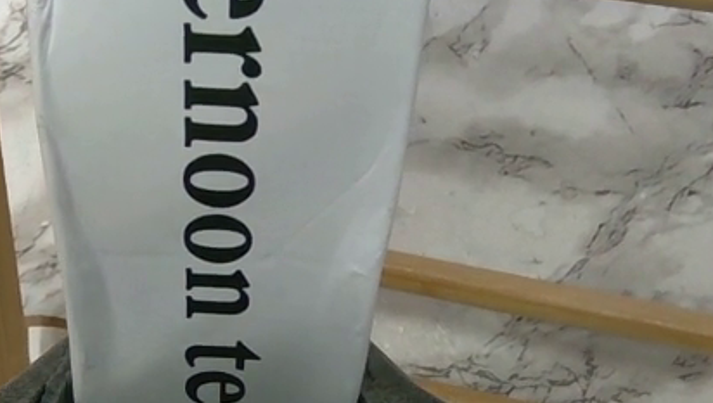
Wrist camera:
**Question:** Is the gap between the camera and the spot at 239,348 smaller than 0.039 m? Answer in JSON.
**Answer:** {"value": false}

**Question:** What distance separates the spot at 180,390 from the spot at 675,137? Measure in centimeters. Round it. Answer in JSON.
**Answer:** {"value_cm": 30}

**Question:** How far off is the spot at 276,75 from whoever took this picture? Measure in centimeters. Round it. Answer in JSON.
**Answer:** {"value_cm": 8}

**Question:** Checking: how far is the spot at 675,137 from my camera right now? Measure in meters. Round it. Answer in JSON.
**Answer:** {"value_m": 0.35}

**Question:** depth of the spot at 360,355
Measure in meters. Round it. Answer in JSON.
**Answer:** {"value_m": 0.10}

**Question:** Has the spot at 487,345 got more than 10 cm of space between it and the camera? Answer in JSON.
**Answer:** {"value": true}

